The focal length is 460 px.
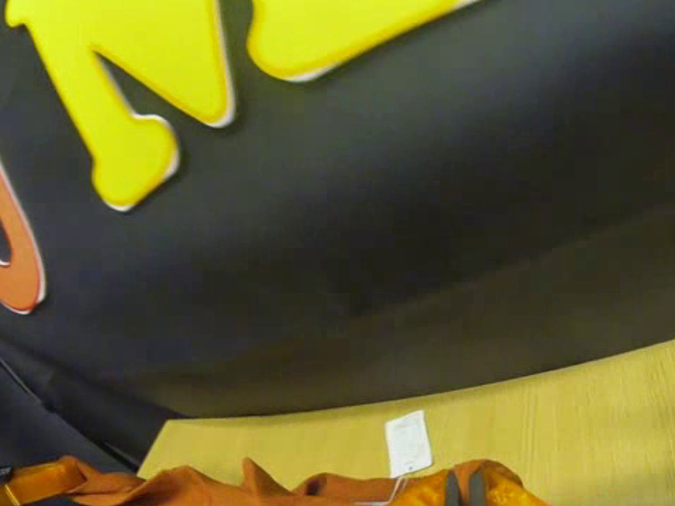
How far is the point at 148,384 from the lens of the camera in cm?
60.6

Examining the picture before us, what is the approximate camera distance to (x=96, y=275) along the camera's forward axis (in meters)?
0.46

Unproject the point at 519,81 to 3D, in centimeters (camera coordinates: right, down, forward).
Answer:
(9.2, -10.7, 21.5)

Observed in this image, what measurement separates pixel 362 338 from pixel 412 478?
0.16m

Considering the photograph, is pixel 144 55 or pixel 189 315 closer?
pixel 144 55

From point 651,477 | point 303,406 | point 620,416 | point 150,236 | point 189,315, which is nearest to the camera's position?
point 651,477

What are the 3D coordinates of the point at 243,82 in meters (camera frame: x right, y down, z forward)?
(-0.067, -0.122, 0.270)

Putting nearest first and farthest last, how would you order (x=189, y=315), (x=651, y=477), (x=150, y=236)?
1. (x=651, y=477)
2. (x=150, y=236)
3. (x=189, y=315)

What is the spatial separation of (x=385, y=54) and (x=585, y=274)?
21.5cm

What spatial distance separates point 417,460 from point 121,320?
375 mm

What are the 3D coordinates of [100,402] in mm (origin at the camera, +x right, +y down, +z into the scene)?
(-482, 306, 752)

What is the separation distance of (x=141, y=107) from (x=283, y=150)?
0.13 meters

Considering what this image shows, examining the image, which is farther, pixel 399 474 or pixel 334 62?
pixel 399 474

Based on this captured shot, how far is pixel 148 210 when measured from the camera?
367mm

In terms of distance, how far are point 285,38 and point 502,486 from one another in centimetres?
27.2

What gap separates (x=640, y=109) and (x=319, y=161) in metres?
0.20

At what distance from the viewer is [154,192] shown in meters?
0.35

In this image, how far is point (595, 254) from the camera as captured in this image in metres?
0.27

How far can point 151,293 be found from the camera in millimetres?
440

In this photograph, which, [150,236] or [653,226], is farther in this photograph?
[150,236]

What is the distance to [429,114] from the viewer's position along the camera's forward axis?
245mm

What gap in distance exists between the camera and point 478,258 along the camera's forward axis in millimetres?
301

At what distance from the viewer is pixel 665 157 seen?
0.691ft
